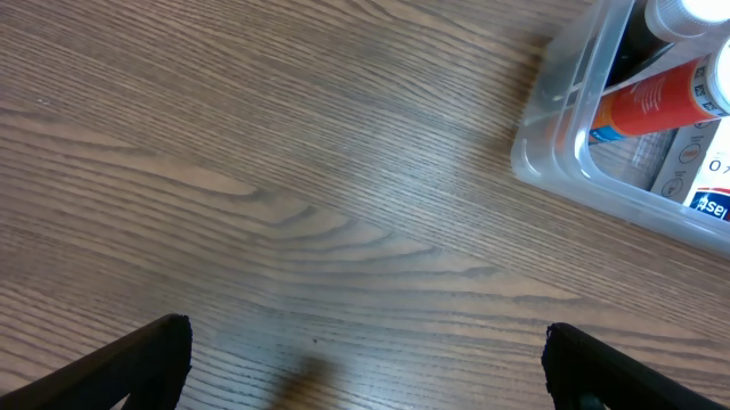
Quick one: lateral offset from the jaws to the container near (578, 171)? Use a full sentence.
Centering the tool tip on the container near (578, 171) calls for a sideways translation of 102 millimeters right.
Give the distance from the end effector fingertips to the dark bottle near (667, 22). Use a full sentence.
From the fingertips, the distance to the dark bottle near (667, 22) comes to 194 millimeters.
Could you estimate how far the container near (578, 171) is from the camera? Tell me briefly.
The camera depth at the container near (578, 171) is 176 millimeters.
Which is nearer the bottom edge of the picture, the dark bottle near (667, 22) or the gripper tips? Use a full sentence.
The gripper tips are nearer the bottom of the picture than the dark bottle near (667, 22).
